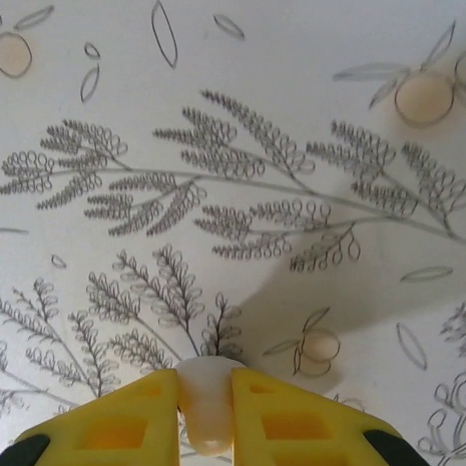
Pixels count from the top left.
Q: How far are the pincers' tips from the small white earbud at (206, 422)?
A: Approx. 0.007 m.
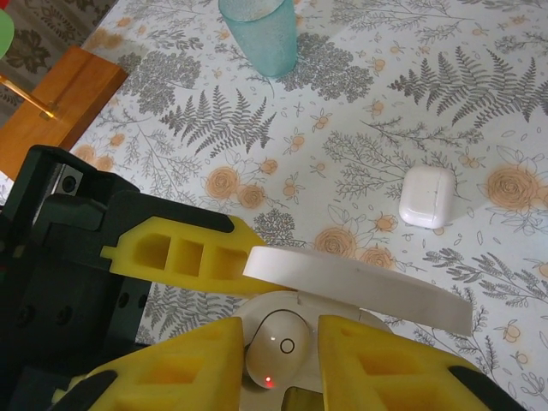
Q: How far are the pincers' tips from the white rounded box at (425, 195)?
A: Approx. 0.255 m.
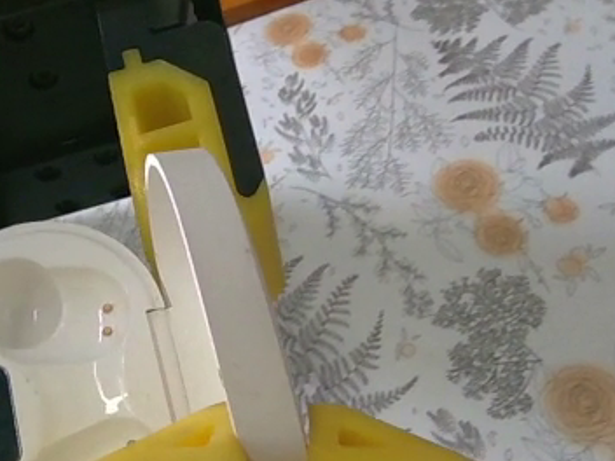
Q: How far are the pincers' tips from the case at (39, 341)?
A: Approx. 0.043 m.
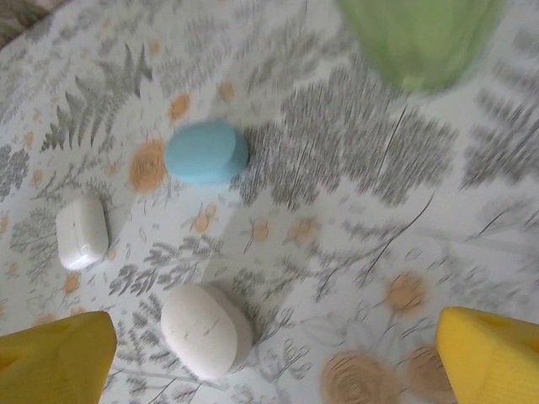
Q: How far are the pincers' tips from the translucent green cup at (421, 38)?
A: Approx. 0.133 m.
